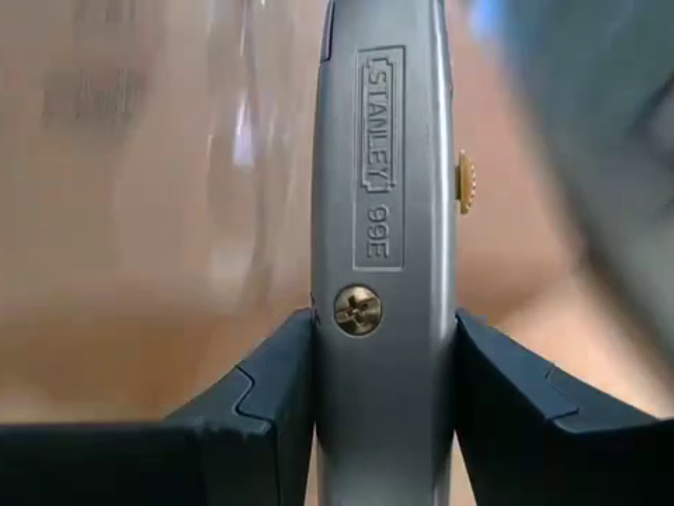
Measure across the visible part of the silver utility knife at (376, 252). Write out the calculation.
True size: about 2.7 cm
Edges: (313, 252), (454, 252)
Apparent size = 454 - 313 = 141 px
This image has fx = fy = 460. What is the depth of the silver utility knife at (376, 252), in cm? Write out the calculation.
Distance from the camera = focal length * true size / apparent size = 460 * 2.7 / 141 = 8.8 cm
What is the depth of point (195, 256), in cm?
20.5
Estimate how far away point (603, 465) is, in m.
0.050
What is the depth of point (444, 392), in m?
0.086
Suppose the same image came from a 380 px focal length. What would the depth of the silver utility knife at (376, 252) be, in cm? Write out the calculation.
Distance from the camera = focal length * true size / apparent size = 380 * 2.7 / 141 = 7.3 cm
